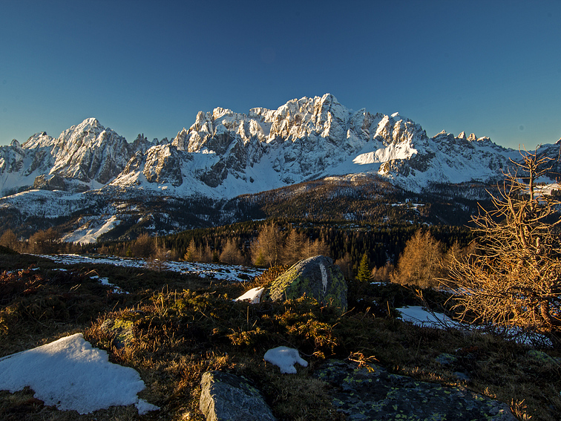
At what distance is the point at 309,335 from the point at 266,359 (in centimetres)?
98

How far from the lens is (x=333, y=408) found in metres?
3.24

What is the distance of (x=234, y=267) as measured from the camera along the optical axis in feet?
109

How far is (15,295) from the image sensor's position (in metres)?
8.61

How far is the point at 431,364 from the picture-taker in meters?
4.71

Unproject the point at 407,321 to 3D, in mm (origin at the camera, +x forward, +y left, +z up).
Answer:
(8346, -3983, -3510)

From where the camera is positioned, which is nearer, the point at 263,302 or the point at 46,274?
the point at 263,302

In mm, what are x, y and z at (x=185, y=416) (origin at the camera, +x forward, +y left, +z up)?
(2935, 1062, -2295)

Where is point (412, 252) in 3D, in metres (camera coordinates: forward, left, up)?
(41.05, -20.49, -6.68)

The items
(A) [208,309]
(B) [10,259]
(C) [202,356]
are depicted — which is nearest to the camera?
(C) [202,356]

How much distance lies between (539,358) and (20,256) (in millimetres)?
29029

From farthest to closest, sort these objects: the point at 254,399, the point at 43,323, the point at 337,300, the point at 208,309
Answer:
the point at 337,300, the point at 43,323, the point at 208,309, the point at 254,399

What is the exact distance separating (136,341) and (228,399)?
249 cm

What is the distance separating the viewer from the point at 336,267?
10438 mm

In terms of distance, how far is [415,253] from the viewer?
127ft

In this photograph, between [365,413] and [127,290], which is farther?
[127,290]

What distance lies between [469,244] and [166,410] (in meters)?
57.6

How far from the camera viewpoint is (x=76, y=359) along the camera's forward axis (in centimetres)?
408

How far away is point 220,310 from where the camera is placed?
5.82 metres

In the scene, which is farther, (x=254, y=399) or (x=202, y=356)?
(x=202, y=356)

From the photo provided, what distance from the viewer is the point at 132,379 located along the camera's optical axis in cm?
367

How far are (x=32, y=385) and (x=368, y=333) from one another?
562 cm

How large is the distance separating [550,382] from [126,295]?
11.6 metres
